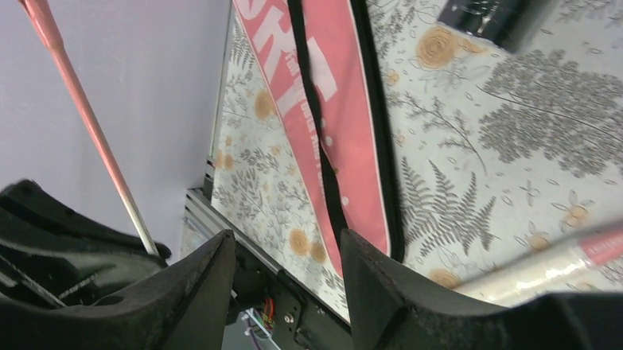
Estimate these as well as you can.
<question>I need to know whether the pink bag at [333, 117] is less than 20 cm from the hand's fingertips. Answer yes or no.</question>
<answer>no</answer>
